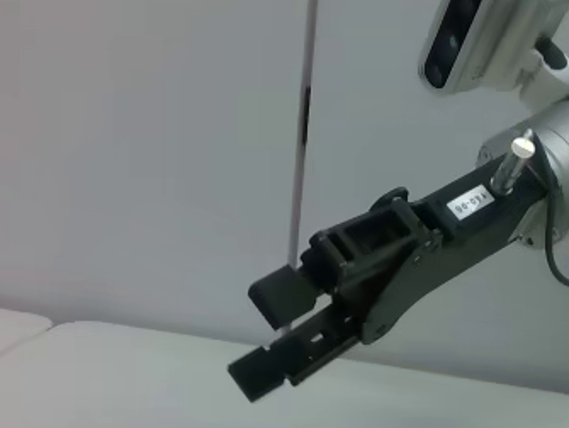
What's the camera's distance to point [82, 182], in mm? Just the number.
821

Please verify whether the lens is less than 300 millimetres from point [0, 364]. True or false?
false

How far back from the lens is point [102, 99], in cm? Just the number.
80.2

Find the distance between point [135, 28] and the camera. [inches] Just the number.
30.9

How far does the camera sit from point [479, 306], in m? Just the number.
0.762

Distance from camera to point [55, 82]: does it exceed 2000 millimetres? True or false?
false

